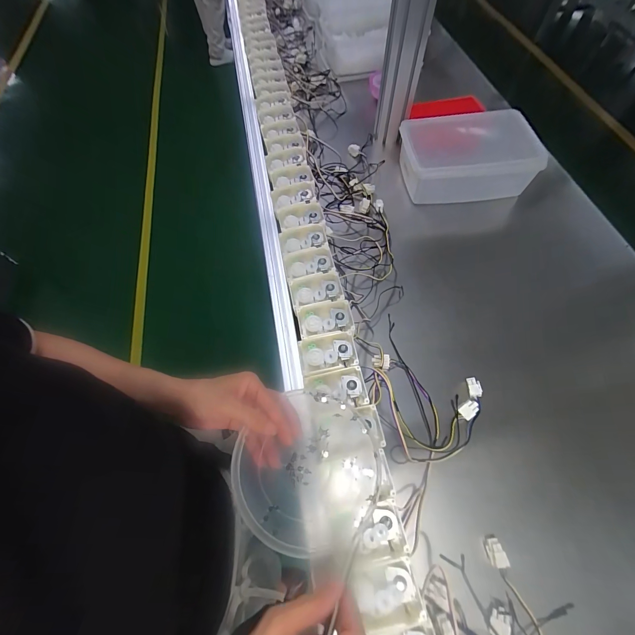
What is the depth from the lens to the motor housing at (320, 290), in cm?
47.2
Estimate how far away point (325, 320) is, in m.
0.44
